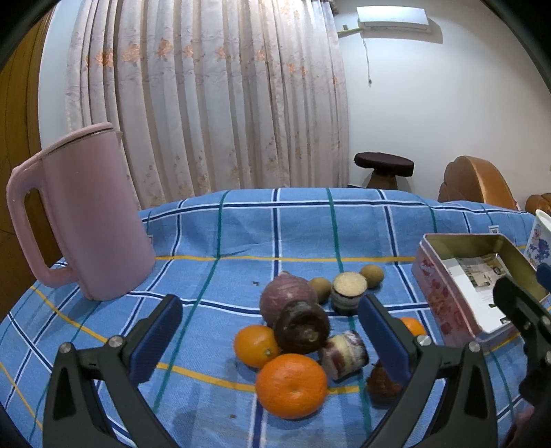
[request] Depth reading at point x=142, y=212 (centimeters)? Return JSON.
[reply] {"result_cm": 36.4}
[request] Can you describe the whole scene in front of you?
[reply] You are facing a table covered with a blue plaid cloth, with a group of round, fruit-like items in orange, brown and purple near your gripper. A pink pitcher stands on the left, and an open box with printed paper inside is on the right. Behind the table are a pale curtain, a dark-topped stool, a brown chair and a white wall with an air conditioner.
[request] Please verify whether the lens is less than 200 centimeters from point x=241, y=109. Return JSON.
[reply] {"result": true}
[request] Tell me the depth offset from the dark brown fruit near x=301, y=327 to point x=185, y=132. Give it in centimeters. Return JSON.
[reply] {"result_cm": 71.8}
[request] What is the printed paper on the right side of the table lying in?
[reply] An open rectangular box
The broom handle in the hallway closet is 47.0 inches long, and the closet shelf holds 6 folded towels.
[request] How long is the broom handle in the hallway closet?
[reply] 47.0 inches
[request] What's the range from the camera to the purple round fruit near x=286, y=298 (centimeters)? Return JSON.
[reply] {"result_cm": 15.4}
